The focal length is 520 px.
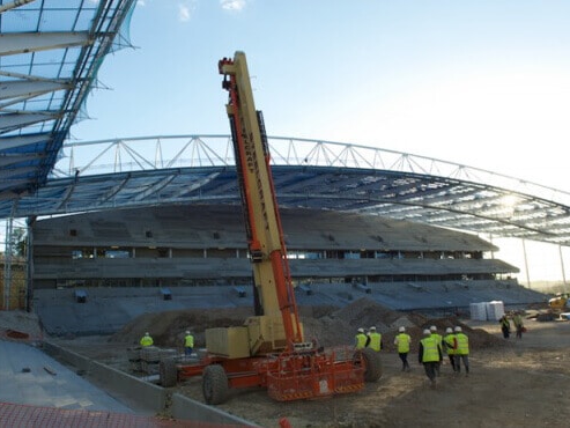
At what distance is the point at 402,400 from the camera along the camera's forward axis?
38.7 feet

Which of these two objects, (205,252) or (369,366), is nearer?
(369,366)

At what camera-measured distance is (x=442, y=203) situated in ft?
192

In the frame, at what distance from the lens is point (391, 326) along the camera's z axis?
29857mm

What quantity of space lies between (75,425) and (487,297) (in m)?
62.3

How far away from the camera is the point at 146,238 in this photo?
175ft

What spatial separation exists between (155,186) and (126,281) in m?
11.9

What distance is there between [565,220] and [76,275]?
56.0 meters

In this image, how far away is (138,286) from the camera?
166ft

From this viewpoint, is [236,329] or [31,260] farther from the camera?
[31,260]

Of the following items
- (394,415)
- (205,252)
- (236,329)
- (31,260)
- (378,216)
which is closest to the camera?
(394,415)

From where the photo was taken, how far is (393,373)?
634 inches

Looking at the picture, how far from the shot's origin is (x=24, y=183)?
31882 mm

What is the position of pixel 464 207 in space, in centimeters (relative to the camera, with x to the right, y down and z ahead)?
(2078, -74, 6035)

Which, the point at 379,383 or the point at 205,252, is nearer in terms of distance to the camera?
the point at 379,383

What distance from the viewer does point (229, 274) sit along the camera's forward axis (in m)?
54.5

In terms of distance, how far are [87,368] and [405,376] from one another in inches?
471

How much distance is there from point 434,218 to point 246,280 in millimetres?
26799

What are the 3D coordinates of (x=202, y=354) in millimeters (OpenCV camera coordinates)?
(-2620, 4479, 16421)

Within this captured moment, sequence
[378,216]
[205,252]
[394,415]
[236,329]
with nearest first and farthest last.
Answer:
1. [394,415]
2. [236,329]
3. [205,252]
4. [378,216]

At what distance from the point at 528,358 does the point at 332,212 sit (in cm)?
5262

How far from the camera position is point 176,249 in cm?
5578

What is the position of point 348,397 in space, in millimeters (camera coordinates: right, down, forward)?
(1491, 4304, 12164)
